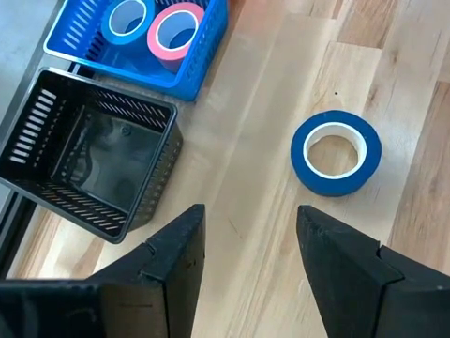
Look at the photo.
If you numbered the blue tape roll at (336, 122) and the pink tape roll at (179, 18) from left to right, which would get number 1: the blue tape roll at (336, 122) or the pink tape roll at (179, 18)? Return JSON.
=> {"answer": "the pink tape roll"}
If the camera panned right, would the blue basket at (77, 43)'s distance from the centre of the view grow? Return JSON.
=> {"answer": "yes"}
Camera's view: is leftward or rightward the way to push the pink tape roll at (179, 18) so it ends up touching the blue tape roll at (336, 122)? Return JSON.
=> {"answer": "rightward"}
